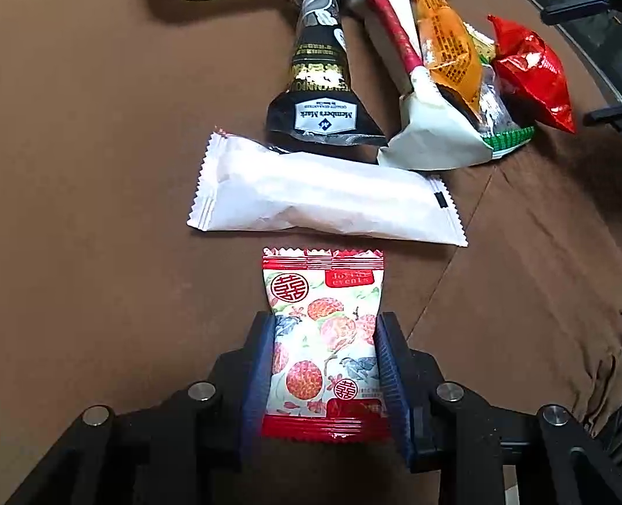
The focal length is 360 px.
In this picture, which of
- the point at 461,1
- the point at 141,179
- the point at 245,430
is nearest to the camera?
the point at 245,430

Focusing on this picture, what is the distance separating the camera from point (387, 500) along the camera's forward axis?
12.3 cm

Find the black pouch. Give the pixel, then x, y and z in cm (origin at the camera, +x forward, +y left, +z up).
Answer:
(319,87), at (16.0, -0.3, 7.9)

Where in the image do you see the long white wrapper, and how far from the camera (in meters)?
(324, 201), 0.145 meters

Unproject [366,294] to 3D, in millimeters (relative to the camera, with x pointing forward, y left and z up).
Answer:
(130, -20, -15)

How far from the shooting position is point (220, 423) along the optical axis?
7.2 cm

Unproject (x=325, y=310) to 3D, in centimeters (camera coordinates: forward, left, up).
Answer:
(12.8, -0.5, -2.1)

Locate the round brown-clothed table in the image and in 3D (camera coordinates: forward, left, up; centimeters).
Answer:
(46,151), at (14.8, 14.2, 5.1)

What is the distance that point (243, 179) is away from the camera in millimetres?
144

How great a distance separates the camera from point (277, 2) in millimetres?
222

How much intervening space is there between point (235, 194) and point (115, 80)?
117mm

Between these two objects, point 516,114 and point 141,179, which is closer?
point 141,179

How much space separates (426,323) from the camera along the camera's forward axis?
0.510ft

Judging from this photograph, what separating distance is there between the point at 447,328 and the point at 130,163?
170mm

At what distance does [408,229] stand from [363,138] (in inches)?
1.86

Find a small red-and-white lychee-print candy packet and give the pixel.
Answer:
(324, 346)

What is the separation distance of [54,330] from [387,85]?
0.226m

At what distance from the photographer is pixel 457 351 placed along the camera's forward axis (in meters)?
0.153

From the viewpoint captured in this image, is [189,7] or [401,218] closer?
[401,218]

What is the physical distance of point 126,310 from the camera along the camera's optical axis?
0.133 meters

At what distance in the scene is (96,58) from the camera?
0.570ft
